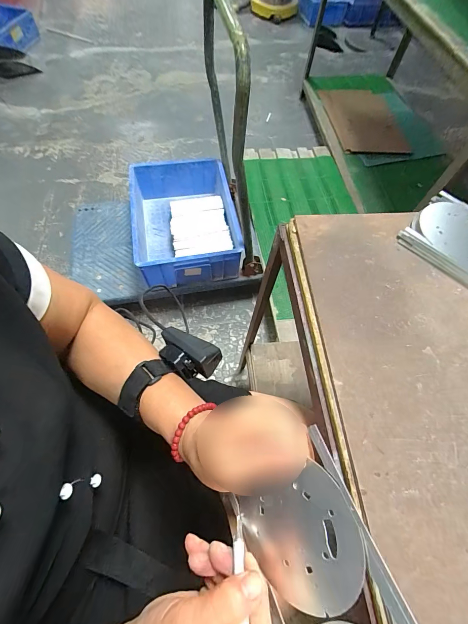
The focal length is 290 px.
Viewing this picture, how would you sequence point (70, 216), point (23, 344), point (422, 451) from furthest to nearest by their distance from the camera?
point (70, 216), point (422, 451), point (23, 344)

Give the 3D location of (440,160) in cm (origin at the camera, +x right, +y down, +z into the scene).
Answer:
(103.6, -75.7, 147.0)

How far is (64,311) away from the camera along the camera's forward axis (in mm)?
287

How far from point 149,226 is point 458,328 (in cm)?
112.6

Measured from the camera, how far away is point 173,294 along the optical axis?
1125 millimetres

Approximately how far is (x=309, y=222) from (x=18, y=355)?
355 millimetres

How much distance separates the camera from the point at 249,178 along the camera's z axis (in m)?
1.470

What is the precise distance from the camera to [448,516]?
26.0cm

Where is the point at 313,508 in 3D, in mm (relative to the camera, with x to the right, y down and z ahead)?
(51, 127, 190)

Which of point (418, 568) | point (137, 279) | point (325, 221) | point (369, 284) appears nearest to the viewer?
point (418, 568)

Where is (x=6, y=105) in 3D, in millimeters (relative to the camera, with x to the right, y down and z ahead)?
(-1448, -1312, 1866)

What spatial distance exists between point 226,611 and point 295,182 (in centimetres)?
154.1

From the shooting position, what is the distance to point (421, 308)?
351 mm

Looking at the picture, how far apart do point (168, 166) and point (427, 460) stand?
1.255 m

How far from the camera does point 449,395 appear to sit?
0.308 meters

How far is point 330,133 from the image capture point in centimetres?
162.6

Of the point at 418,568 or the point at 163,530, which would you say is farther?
the point at 163,530

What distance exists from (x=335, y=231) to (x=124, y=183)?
1.502 m

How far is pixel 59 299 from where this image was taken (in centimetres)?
27.9

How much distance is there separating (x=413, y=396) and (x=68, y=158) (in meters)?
2.044

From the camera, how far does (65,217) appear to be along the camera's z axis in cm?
149.3

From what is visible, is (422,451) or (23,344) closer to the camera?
(23,344)

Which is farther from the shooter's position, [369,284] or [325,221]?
[325,221]
